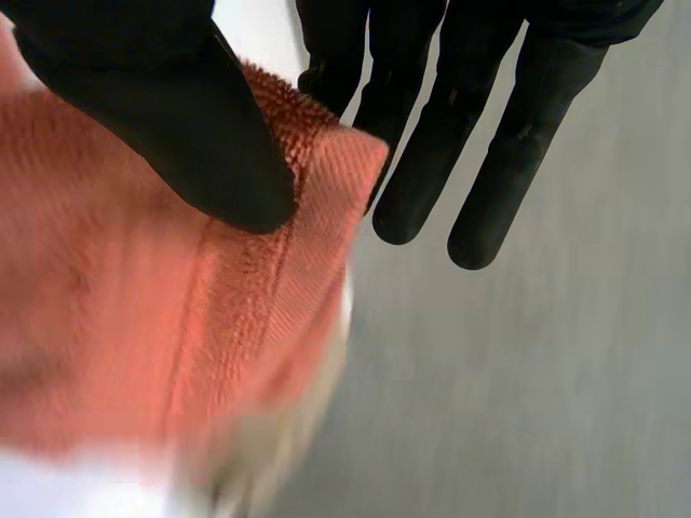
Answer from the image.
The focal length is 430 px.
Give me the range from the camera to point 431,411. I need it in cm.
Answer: 73.4
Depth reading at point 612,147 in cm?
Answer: 53.1
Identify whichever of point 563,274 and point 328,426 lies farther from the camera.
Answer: point 328,426
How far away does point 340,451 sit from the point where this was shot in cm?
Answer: 82.5
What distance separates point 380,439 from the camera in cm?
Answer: 78.7
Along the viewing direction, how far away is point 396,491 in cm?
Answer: 81.6
